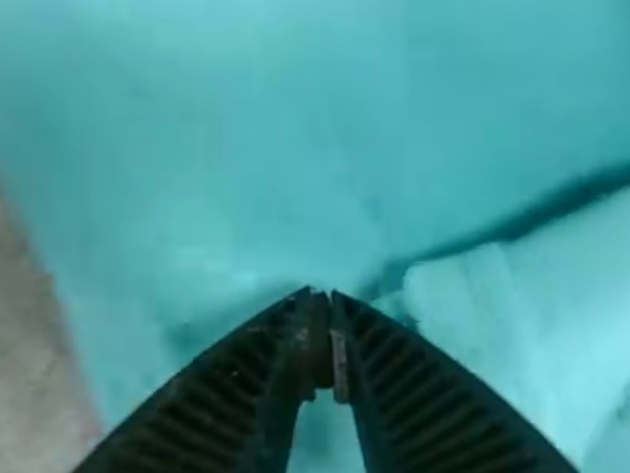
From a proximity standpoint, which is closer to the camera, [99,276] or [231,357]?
[231,357]

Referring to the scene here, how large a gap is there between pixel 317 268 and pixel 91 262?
45mm

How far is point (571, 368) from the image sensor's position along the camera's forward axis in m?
0.14

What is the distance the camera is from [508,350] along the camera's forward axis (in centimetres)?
13.5

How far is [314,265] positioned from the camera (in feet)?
0.47

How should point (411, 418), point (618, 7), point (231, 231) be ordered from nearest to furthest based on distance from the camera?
point (411, 418) < point (618, 7) < point (231, 231)

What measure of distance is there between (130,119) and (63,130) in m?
0.01

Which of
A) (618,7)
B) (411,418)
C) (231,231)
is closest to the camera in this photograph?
(411,418)

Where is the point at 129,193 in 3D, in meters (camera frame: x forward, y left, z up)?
(0.139, 0.035, 0.008)

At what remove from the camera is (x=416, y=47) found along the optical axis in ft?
0.41

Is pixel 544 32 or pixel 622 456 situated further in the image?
pixel 622 456

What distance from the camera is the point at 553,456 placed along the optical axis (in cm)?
8.9

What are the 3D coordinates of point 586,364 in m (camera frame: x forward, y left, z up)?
(0.135, -0.052, -0.025)

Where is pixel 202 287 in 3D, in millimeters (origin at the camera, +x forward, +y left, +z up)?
(145, 22, -10)

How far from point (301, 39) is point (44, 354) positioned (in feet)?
0.32

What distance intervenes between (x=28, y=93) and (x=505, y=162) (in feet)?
0.29

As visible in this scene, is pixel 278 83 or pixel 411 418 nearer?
pixel 411 418

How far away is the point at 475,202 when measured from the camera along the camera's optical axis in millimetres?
137

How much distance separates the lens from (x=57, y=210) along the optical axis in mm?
142

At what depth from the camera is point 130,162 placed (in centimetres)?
13.6

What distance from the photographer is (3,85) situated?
0.444ft

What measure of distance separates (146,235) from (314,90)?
44 millimetres

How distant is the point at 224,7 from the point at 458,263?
6.4 cm
